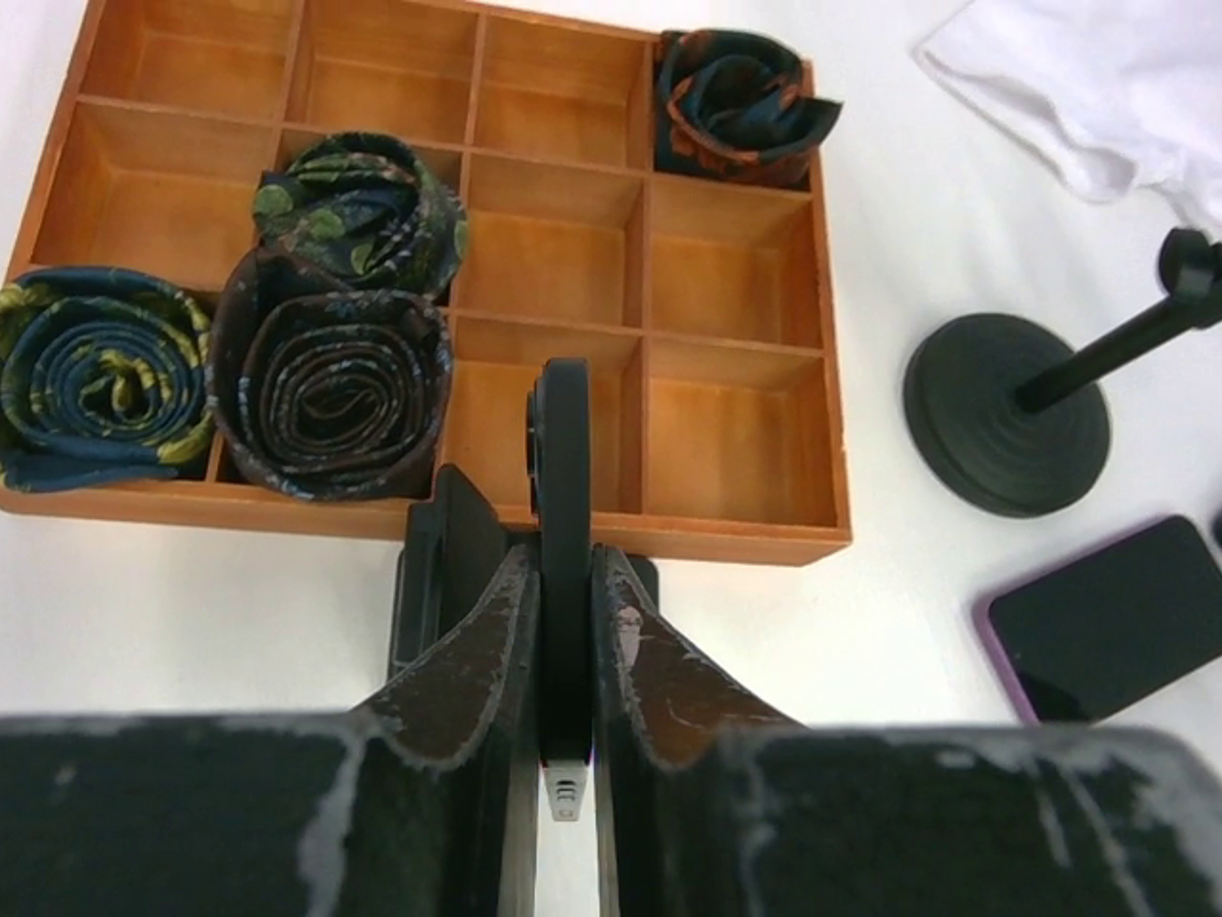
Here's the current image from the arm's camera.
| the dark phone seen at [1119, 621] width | 6.8 centimetres. |
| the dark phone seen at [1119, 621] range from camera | 39.9 centimetres. |
